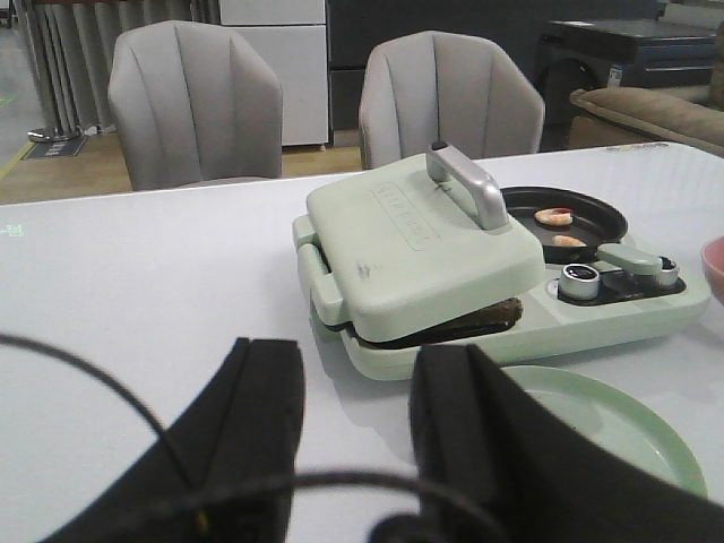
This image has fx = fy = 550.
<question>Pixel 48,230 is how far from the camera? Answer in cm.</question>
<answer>Maybe 76.8 cm.</answer>
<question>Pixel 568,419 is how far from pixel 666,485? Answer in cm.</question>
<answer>roughly 41.8 cm</answer>
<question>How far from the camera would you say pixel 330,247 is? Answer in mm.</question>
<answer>Estimated at 519 mm.</answer>
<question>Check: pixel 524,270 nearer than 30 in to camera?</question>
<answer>Yes</answer>
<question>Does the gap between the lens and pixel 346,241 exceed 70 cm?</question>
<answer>No</answer>
